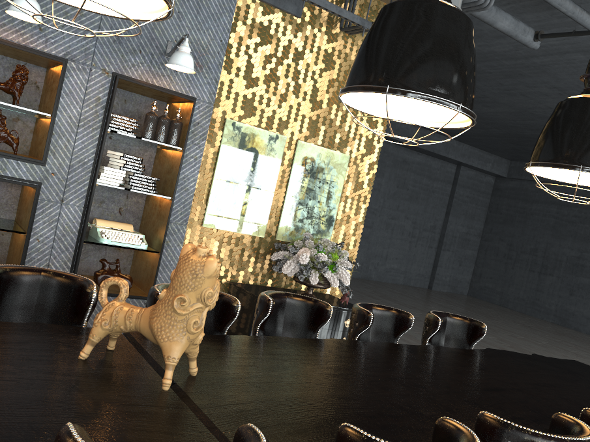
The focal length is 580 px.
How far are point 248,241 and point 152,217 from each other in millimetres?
1035

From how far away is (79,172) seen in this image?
4.66 meters

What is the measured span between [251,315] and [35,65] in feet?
9.52

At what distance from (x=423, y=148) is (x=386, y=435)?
14065 mm

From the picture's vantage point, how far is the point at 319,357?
9.61 ft

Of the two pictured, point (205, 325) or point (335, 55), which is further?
point (335, 55)

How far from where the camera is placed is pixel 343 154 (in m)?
6.39

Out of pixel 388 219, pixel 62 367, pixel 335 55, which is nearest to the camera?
pixel 62 367

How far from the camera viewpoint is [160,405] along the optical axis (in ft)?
6.15

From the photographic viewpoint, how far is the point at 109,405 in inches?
70.1

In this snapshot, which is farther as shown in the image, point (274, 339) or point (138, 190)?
point (138, 190)

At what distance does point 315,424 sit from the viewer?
202 centimetres

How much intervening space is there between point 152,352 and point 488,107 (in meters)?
10.4

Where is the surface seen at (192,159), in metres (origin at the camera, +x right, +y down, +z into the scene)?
(-0.92, -0.56, 5.17)

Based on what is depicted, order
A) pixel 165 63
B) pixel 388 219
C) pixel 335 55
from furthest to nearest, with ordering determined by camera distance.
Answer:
pixel 388 219
pixel 335 55
pixel 165 63

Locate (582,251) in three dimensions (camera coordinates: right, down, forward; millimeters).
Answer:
(7661, 817, 15503)

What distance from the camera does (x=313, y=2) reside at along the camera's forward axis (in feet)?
15.0

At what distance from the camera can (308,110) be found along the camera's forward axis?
609 cm

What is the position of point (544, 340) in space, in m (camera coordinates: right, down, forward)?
(5.21, 2.50, 12.16)

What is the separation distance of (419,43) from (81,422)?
1.84m

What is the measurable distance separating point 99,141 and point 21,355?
9.73ft

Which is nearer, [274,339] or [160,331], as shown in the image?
[160,331]

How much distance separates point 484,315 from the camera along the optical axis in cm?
1406
